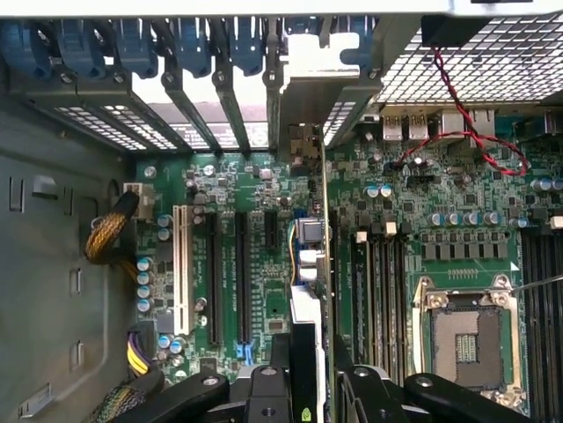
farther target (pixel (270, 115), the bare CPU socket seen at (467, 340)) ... The bare CPU socket seen at (467, 340)
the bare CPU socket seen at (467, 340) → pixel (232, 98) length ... 22.7cm
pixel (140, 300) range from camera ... 23.3cm
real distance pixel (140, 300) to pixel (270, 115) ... 15.2cm
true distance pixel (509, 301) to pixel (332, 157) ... 16.3cm
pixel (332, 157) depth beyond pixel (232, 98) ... 9.9cm
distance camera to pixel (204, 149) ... 24.0cm
